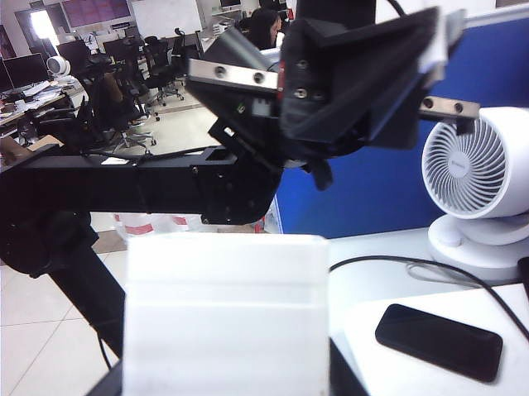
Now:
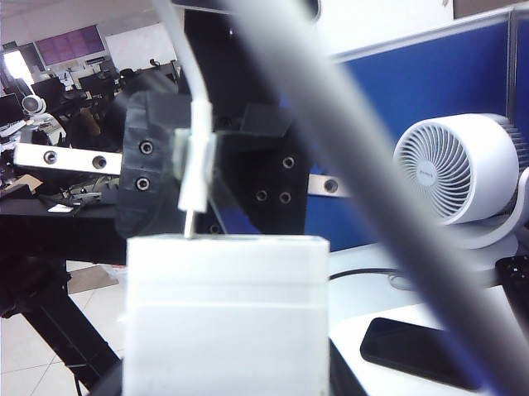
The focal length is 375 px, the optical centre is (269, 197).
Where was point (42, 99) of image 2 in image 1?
[67, 61]
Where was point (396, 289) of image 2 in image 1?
[414, 278]
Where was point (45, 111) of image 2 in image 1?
[69, 73]
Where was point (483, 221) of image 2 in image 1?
[510, 218]
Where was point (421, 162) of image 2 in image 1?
[455, 152]
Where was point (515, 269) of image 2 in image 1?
out of view
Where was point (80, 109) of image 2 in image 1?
[104, 74]
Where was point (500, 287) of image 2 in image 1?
[521, 285]
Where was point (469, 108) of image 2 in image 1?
[508, 102]
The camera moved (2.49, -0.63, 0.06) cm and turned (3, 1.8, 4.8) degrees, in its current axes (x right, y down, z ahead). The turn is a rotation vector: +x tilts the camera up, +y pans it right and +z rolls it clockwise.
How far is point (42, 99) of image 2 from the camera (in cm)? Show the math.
Same point in image 1: (67, 61)
Lens distortion: small
Corrected for the turn = (67, 61) rotated by (-3, -1.8, -4.8) degrees = (45, 98)
Shift in x = 45 − 42 = 3 px, too small to triangulate
Depth ≈ 411.6 cm
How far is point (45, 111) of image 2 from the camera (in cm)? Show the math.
Same point in image 1: (69, 73)
Lens distortion: small
Corrected for the turn = (69, 73) rotated by (-3, -1.8, -4.8) degrees = (48, 110)
Shift in x = 48 − 45 = 3 px, too small to triangulate
Depth ≈ 406.6 cm
